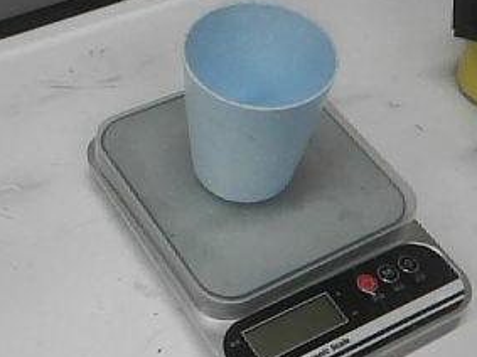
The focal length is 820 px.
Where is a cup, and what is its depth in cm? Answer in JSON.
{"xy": [258, 76], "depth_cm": 44.1}
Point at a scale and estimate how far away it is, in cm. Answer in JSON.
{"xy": [310, 287], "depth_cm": 43.6}
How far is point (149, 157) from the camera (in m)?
0.460
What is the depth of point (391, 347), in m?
0.426
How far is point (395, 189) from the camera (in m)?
0.464
